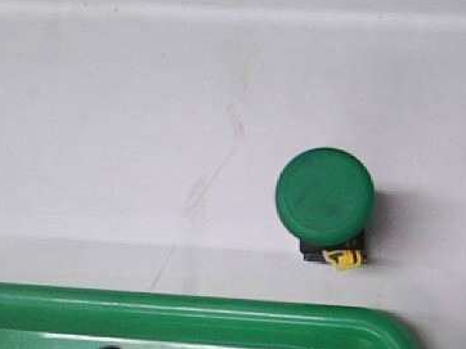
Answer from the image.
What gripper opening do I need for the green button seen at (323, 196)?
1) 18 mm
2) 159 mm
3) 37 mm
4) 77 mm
3
